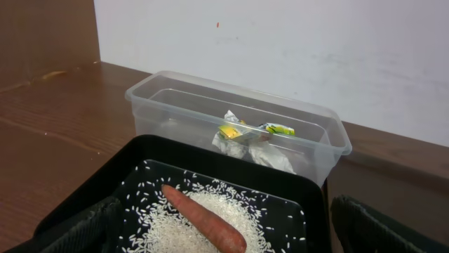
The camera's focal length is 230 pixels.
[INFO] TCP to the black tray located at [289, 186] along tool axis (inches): 7.1
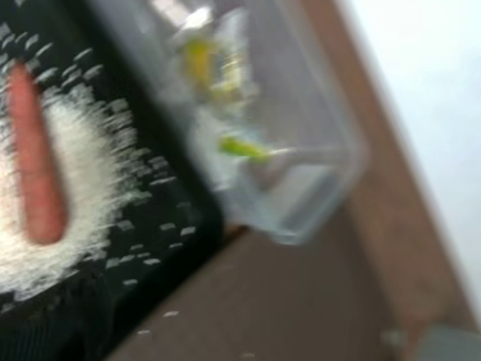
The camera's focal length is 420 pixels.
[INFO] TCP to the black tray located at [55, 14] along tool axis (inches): 10.3
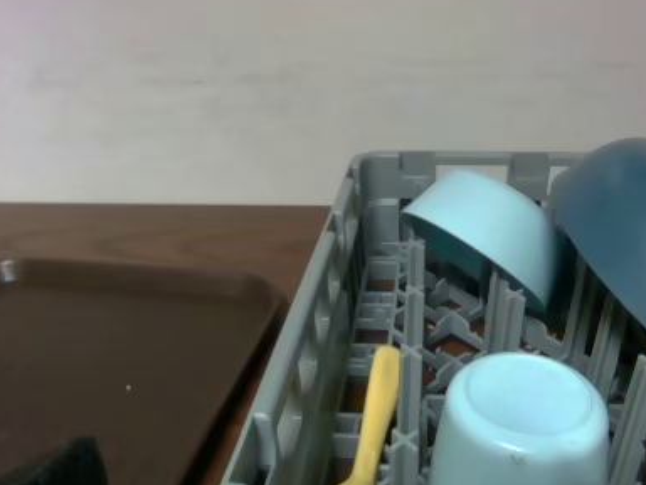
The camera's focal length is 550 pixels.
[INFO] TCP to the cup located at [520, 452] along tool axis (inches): 2.6
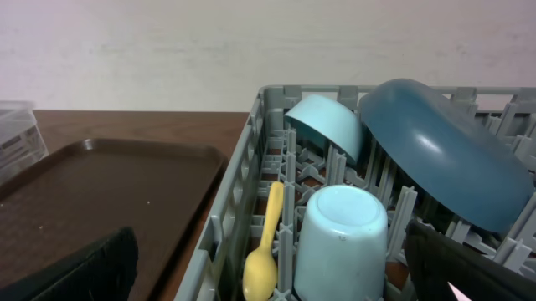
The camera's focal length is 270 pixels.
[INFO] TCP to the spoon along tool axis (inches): 3.8
